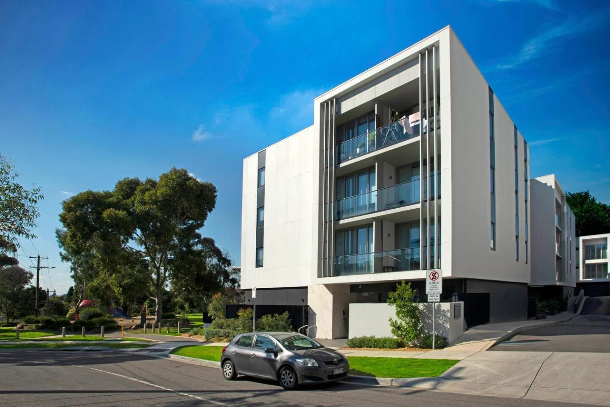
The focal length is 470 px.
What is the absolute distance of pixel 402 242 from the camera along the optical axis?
2417cm

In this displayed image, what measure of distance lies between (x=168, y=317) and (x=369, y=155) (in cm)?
4172

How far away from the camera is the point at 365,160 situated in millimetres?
24250

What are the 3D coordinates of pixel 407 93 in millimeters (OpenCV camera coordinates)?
(5206, -5572, 23719)

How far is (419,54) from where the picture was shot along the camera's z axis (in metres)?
21.7

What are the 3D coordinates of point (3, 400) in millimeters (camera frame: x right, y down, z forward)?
(-6481, 4222, 10023)

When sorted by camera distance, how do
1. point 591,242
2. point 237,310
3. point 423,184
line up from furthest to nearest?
1. point 591,242
2. point 237,310
3. point 423,184

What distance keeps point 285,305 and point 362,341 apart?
10.1 meters

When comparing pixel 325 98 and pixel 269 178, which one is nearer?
pixel 325 98

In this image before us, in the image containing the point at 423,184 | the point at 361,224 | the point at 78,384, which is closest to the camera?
the point at 78,384

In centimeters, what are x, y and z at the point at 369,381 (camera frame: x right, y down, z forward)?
(168, 462, 1212)

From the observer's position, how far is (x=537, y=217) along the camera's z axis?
133 feet

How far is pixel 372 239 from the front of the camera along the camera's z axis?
24.6 metres

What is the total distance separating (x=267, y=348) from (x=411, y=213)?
12.1m

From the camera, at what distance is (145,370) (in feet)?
50.3

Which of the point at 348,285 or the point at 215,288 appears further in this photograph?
the point at 215,288

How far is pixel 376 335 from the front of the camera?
2014 centimetres

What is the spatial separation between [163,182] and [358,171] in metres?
22.5

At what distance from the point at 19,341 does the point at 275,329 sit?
18.6 meters

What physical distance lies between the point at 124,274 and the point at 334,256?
927 inches

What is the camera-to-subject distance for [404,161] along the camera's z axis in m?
24.3

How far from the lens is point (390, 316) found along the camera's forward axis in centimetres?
1977

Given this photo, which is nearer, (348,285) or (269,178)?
(348,285)
